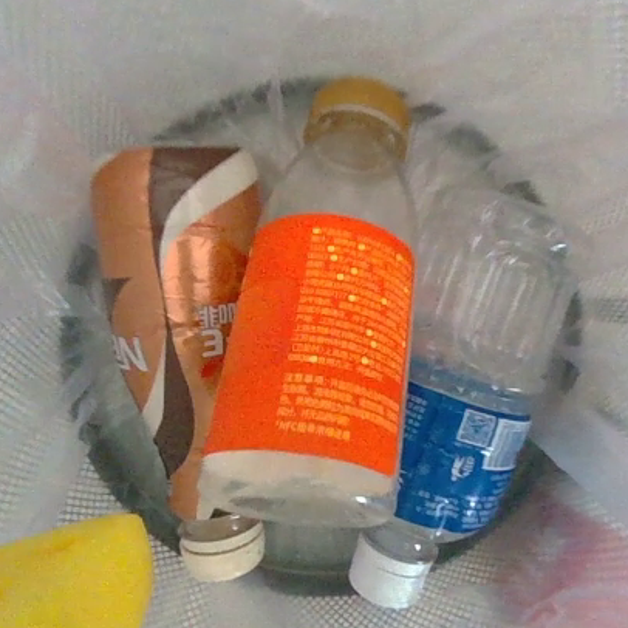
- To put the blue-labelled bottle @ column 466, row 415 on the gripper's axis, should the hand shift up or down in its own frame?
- It's down.
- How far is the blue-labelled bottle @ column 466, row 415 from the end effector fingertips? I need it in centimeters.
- Around 12.2 centimeters, I'd say.
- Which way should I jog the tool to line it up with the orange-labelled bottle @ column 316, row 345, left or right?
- The orange-labelled bottle @ column 316, row 345? left.
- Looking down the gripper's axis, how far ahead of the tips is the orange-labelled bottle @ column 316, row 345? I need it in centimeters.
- Estimated 8.3 centimeters.
